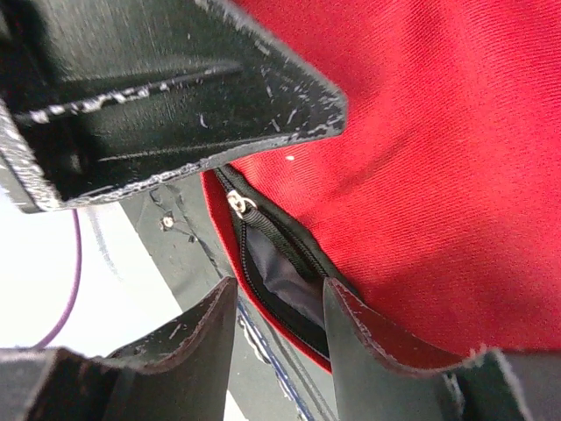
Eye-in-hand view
(1) Depth of the spot at pixel 218,275 from the viewer?
Solution: It's roughly 10.9 inches from the lens.
(2) How far from the camera would you say the spot at pixel 459,180 is?
Solution: I'd estimate 5.2 inches.
(3) Figure out whether the spot at pixel 367,374 or the spot at pixel 378,230 is nearer the camera.
Solution: The nearer one is the spot at pixel 367,374.
(4) Kindly provide the distance between the spot at pixel 218,275 and the spot at pixel 378,230.
Solution: Estimated: 6.3 inches.
(5) How far is the spot at pixel 230,30 from me, looking through this camera?
Solution: Depth: 3.0 inches.
(6) Report the depth value at the spot at pixel 182,162.
Solution: Maybe 3.6 inches.
(7) How far into the scene is the spot at pixel 137,355, counting from the camera?
Solution: Roughly 3.0 inches from the viewpoint.
